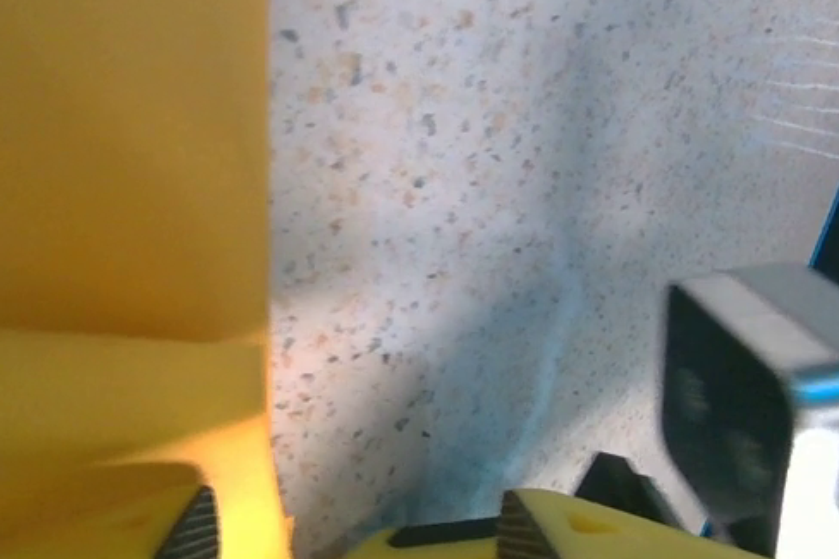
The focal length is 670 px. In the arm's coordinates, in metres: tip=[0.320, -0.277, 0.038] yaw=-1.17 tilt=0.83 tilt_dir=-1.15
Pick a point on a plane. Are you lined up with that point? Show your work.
Plane: pixel (21, 172)
Where the gripper would land, going straight down: (280, 466)
Offset right in the picture: about -0.025 m
Offset up in the picture: about 0.051 m
Picture right, in the arm's axes = (cos(yaw), sin(yaw)) = (cos(-1.17), sin(-1.17)) = (0.390, -0.921)
Picture up, in the arm's axes = (-sin(yaw), cos(yaw)) = (0.921, 0.390)
Move = offset right * picture right + offset up * picture up = -0.025 * (0.390, -0.921) + 0.051 * (0.921, 0.390) = (0.037, 0.043) m
New position = tip + move = (0.320, -0.277) + (0.037, 0.043) = (0.357, -0.234) m
Distance to move = sqrt(0.037^2 + 0.043^2) = 0.057 m
Lined up (within 0.02 m)? 0.057 >= 0.02, so no
